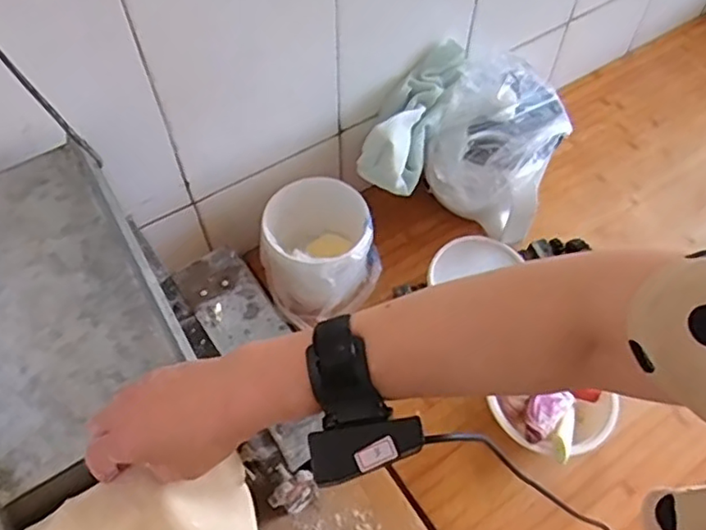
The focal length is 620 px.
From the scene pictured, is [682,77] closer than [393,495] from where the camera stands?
No

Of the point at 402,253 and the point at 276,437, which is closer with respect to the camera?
the point at 276,437

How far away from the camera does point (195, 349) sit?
1.609ft

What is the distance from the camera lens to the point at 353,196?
775 millimetres

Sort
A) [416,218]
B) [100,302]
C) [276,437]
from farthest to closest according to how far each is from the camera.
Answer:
[416,218]
[100,302]
[276,437]

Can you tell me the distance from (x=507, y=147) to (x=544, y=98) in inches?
5.02

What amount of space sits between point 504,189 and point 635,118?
43.0cm

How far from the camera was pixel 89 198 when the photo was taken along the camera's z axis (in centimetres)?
53.6

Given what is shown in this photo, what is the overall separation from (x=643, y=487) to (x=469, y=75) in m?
0.517

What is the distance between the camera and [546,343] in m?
0.336

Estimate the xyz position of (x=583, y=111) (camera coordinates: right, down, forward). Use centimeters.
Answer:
(37.5, -24.9, 100.4)

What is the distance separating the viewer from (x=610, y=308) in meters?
0.314

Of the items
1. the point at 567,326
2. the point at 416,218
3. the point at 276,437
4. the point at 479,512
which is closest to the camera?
the point at 567,326

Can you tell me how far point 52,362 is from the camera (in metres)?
0.503

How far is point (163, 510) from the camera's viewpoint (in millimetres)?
430

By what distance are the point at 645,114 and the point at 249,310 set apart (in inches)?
32.04

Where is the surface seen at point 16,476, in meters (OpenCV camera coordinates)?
(-0.253, 0.159, 0.477)

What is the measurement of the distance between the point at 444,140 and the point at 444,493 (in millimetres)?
411

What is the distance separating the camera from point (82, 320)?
1.679ft

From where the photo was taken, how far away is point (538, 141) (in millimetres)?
741

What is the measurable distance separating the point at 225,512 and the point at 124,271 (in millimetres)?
213

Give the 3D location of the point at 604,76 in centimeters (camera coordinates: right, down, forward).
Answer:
(43.5, -32.5, 106.7)
